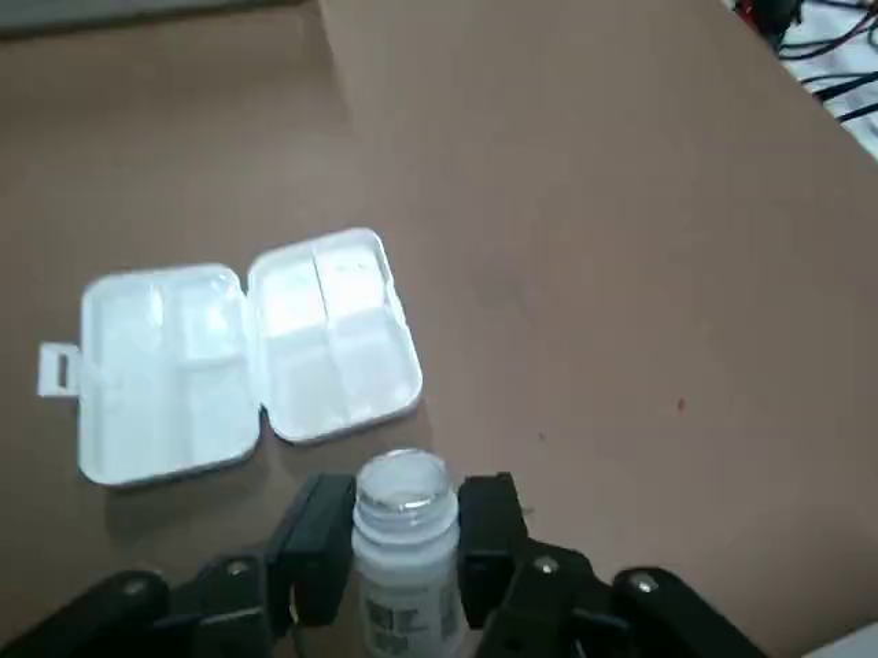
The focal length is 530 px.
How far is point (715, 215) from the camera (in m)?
0.34
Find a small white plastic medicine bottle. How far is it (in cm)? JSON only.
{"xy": [406, 531], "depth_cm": 12.1}
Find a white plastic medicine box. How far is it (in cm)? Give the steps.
Pixel: (174, 369)
Endpoints: (49, 395), (404, 317)
Span in pixels = sqrt((404 - 49)^2 + (395 - 317)^2) = 363 px
True span ≈ 16.0 cm
Depth = focal length * true span / span in pixels = 530 * 16.0 / 363 = 23.4 cm
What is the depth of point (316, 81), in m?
0.38
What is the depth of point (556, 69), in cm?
40.4
